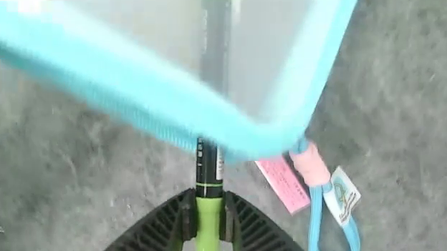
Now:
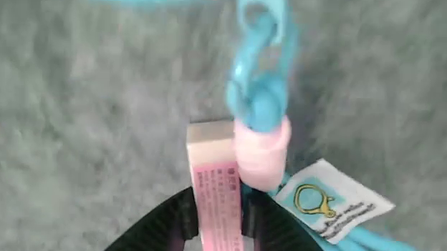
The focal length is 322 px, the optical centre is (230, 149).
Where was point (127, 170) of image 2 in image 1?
hidden
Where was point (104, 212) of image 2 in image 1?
out of view
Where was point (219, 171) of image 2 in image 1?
hidden
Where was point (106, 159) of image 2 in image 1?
hidden
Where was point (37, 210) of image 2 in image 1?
out of view
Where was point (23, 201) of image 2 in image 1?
out of view
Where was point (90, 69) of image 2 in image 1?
[174, 173]
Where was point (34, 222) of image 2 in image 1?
out of view
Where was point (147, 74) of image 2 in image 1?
hidden
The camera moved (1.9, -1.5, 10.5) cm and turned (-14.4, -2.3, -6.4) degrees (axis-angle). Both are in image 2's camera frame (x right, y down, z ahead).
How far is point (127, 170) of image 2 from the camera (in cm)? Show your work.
Same point in image 1: hidden, so can't triangulate
Estimated depth: about 12.7 cm
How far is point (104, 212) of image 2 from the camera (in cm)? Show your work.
Same point in image 1: out of view, so can't triangulate
Estimated depth: about 14.0 cm
